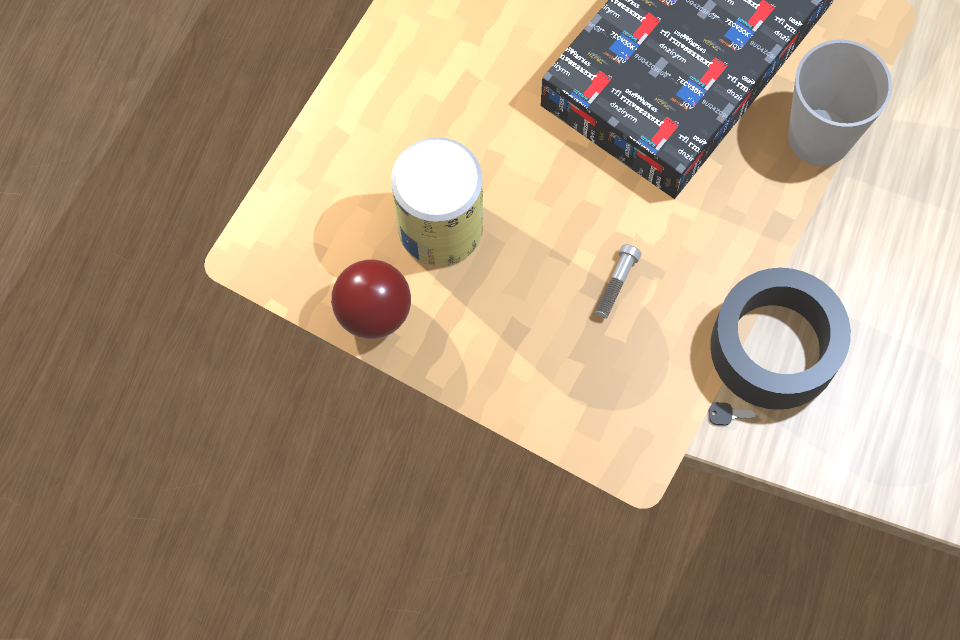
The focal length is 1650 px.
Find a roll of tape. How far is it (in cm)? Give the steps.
Pixel: (800, 300)
Opposite edges: (748, 402), (812, 275)
Size in the image = sqrt((812 - 748)^2 + (402 - 275)^2) = 142 px
Actual size: about 11.8 cm
Depth = focal length * actual size / size in the image = 1650 * 11.8 / 142 = 137.1 cm
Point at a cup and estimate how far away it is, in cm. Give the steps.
Pixel: (836, 96)
Opposite edges: (790, 146), (871, 50)
Size in the image = sqrt((871 - 790)^2 + (146 - 50)^2) = 126 px
Actual size: about 11.2 cm
Depth = focal length * actual size / size in the image = 1650 * 11.2 / 126 = 146.7 cm
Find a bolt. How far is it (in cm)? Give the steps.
Pixel: (618, 279)
Opposite edges: (599, 315), (633, 246)
Size in the image = sqrt((633 - 599)^2 + (315 - 246)^2) = 77 px
Actual size: about 6.7 cm
Depth = focal length * actual size / size in the image = 1650 * 6.7 / 77 = 143.6 cm
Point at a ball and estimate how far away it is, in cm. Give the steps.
Pixel: (371, 299)
Opposite edges: (331, 299), (410, 299)
Size in the image = 410 - 331 = 79 px
Actual size: about 6.5 cm
Depth = focal length * actual size / size in the image = 1650 * 6.5 / 79 = 135.8 cm
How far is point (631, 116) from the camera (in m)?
1.403
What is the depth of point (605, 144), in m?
1.443
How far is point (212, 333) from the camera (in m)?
2.133
